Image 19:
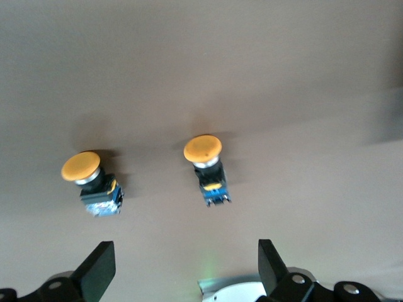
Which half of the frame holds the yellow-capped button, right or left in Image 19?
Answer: left
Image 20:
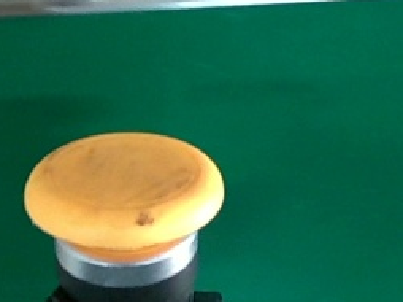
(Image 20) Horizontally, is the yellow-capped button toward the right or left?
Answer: left
